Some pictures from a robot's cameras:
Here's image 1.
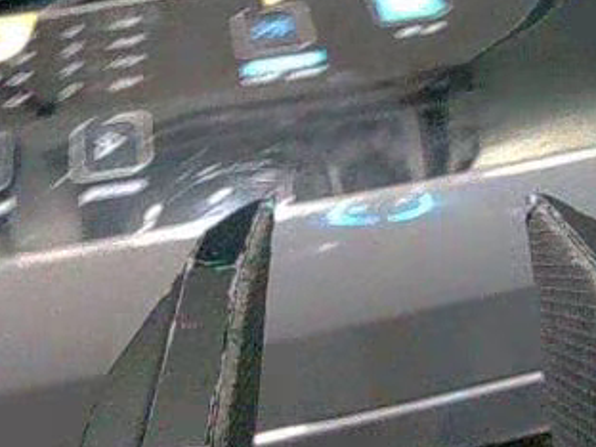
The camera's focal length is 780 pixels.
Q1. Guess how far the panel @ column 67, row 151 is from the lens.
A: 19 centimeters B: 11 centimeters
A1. A

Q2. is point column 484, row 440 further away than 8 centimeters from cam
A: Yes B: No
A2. A

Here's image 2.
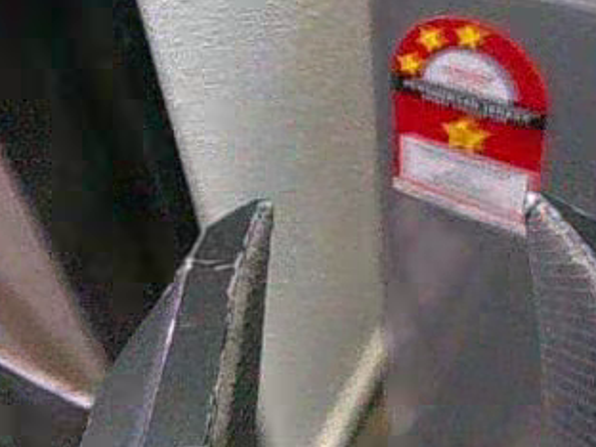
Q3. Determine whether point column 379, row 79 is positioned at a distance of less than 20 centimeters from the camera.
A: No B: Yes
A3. A

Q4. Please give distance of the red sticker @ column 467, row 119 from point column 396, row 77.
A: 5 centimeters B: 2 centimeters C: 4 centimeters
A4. C

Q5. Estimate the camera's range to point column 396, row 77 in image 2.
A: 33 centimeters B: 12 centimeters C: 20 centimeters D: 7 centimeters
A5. A

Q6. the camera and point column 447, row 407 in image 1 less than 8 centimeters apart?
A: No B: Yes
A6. A

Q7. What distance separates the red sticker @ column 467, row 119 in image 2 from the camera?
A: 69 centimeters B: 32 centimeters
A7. B

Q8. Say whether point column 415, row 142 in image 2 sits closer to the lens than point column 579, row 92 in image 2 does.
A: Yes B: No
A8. B

